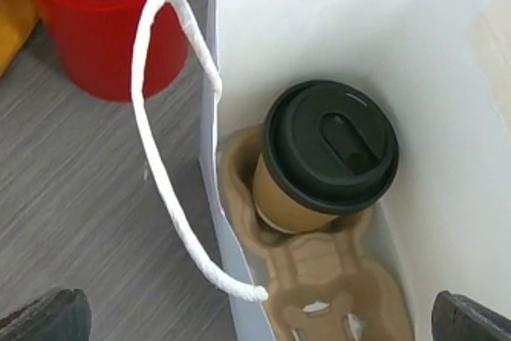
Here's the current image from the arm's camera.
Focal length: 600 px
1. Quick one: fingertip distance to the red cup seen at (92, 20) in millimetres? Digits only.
285
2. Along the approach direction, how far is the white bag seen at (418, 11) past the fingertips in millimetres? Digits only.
194
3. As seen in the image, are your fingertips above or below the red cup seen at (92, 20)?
below
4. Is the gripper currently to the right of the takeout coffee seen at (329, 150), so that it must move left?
no
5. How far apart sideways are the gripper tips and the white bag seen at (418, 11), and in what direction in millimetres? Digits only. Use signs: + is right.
+78
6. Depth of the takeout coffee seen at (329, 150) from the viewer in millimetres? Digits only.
357
